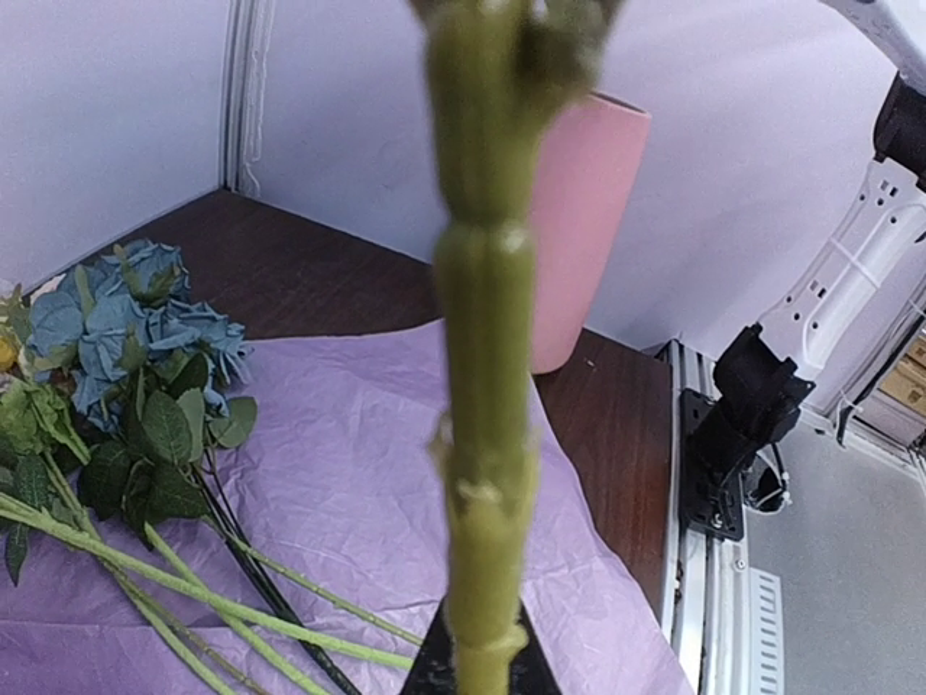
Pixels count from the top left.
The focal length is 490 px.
Should a rope on the bouquet near x=120, y=369 be pulled rightwards to centre it in the frame? Answer: yes
Compared with the bouquet near x=120, y=369, does the vase near x=593, y=148 have more room between it and the photo's top edge? Answer: no
Held up as a printed transparency and seen from its reverse side, which side of the bouquet near x=120, y=369 would the vase near x=593, y=148 be on, left or right? Answer: left
To measure how far the vase near x=593, y=148 is from the gripper, holding the tape's zero end at the gripper, which way would the tape run as seen from the camera, left or right? Answer: right
